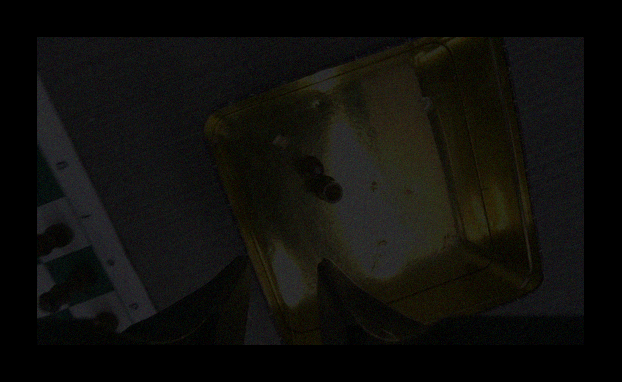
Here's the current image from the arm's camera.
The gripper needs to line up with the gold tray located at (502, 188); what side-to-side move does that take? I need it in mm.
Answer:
142 to the right
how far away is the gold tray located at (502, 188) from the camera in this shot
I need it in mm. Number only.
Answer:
219
